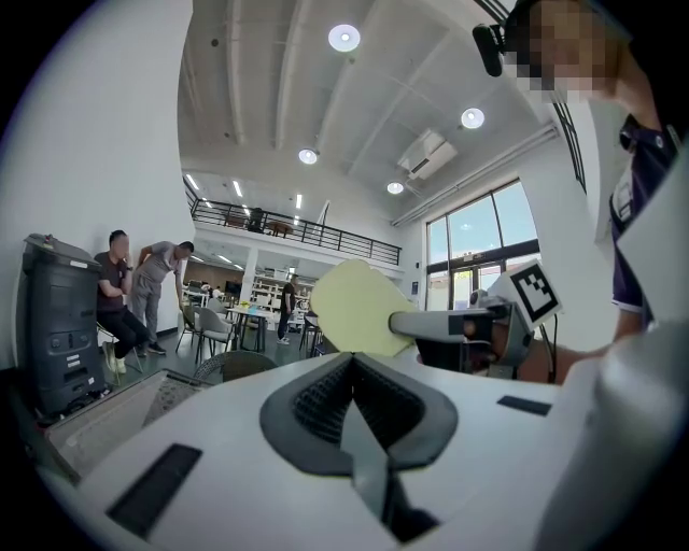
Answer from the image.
1. Given 200 cm, is the spot at pixel (446, 256) nearer the camera than that? (yes/no)
No.
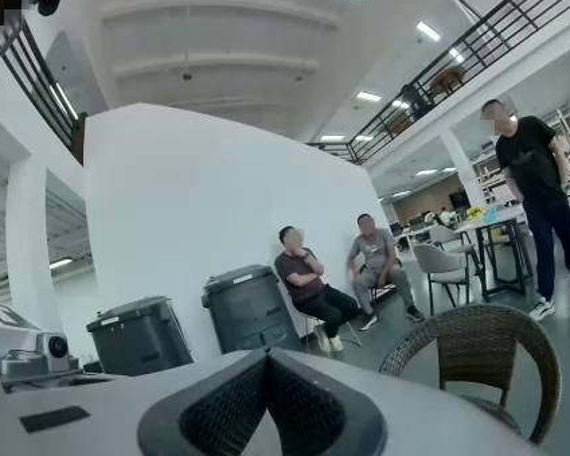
2. Given 1000 cm, is the spot at pixel (270, 113) nearer the camera than that? (yes/no)
Yes.
